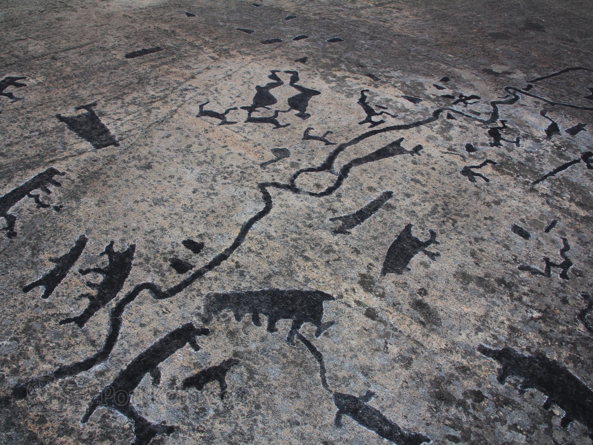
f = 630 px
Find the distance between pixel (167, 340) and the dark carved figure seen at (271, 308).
0.35 metres.
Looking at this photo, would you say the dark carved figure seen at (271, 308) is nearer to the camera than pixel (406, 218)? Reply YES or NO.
YES.
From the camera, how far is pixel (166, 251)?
2.19 metres.
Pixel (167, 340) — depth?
1.93 metres.
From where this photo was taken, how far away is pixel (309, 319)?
2.03 metres.
